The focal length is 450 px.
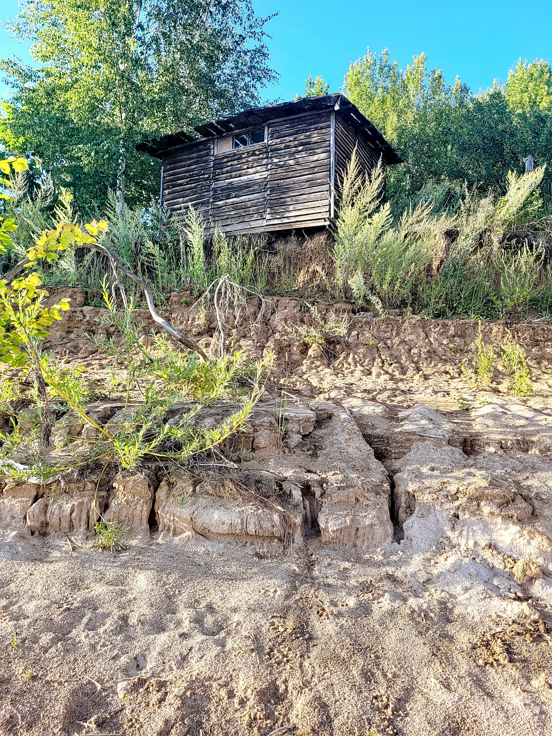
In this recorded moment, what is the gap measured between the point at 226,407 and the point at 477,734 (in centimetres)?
247

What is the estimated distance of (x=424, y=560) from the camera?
252 cm

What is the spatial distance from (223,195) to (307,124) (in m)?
2.79

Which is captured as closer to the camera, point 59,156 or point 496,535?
point 496,535

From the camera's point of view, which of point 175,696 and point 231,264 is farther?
point 231,264

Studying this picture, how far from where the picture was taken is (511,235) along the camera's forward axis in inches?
300

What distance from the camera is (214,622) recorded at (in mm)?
2076

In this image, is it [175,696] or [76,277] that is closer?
[175,696]

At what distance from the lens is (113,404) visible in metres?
3.61

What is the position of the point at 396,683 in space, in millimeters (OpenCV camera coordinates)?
(474, 1247, 1759)

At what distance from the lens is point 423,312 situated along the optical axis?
569cm

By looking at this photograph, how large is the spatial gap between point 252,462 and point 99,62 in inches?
704

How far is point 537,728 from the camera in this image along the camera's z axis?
1573 millimetres

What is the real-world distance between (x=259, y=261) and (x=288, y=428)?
16.3ft

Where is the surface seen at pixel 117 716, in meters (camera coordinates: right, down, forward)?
(-0.57, 1.25, 1.59)

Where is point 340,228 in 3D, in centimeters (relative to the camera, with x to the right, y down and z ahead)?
(96, -209, 667)

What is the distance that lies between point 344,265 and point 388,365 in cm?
185

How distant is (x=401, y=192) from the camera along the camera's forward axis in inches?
609

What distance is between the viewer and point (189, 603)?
219 cm

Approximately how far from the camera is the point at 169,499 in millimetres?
2814

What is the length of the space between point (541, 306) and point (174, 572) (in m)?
5.61

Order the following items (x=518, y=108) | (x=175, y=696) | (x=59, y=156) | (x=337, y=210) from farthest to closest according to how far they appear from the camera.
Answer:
(x=518, y=108), (x=59, y=156), (x=337, y=210), (x=175, y=696)

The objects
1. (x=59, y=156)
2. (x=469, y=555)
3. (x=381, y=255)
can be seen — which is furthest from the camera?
(x=59, y=156)
